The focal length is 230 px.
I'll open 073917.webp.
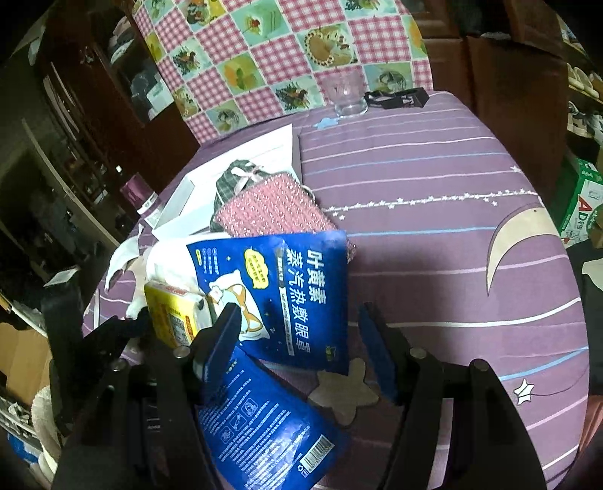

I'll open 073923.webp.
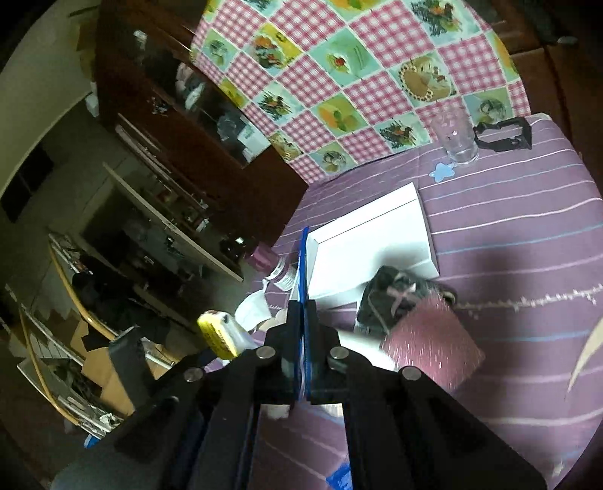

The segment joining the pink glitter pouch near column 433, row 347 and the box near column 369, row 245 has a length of 26.8 cm.
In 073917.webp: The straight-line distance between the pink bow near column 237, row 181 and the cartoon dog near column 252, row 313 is 12.3 cm.
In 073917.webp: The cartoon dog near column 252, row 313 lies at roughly 15.9 cm from the camera.
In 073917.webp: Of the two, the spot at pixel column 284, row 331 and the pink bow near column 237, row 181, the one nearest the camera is the spot at pixel column 284, row 331.
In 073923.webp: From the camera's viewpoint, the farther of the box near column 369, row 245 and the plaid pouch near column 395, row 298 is the box.
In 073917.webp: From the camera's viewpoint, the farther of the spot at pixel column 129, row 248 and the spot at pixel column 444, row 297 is the spot at pixel column 129, row 248.
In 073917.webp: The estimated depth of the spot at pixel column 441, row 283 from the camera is 15.1 cm.
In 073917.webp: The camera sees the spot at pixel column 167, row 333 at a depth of 18.3 cm.
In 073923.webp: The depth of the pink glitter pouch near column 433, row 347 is 16.8 cm.
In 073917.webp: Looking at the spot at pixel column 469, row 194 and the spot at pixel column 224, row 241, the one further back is the spot at pixel column 469, row 194.
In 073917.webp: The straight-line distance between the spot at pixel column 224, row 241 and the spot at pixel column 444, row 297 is 16.4 cm.
